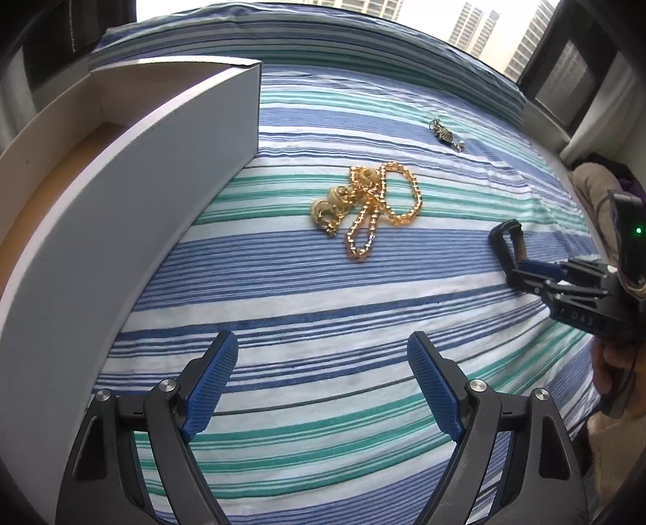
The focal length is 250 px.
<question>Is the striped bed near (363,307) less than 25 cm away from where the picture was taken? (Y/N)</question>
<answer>Y</answer>
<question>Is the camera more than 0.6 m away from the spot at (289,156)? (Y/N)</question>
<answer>N</answer>
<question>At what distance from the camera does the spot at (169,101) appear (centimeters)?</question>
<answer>10</answer>
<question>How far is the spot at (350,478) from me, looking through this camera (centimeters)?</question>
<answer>12</answer>
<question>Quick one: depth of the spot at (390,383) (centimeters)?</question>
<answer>16</answer>
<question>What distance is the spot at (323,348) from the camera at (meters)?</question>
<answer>0.16</answer>
